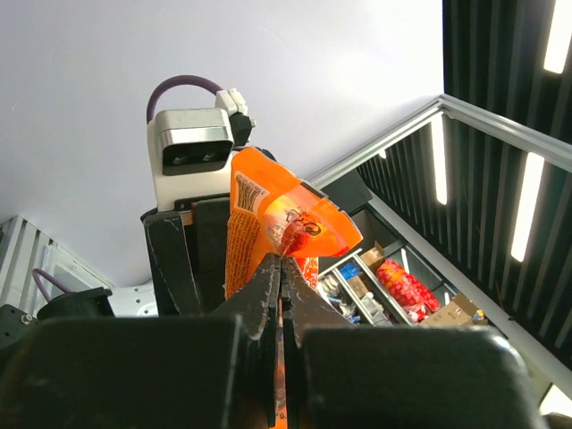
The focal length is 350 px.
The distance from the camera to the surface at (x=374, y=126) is 85 centimeters.
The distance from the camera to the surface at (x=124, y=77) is 57 centimeters.
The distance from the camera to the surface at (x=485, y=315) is 371 centimeters.
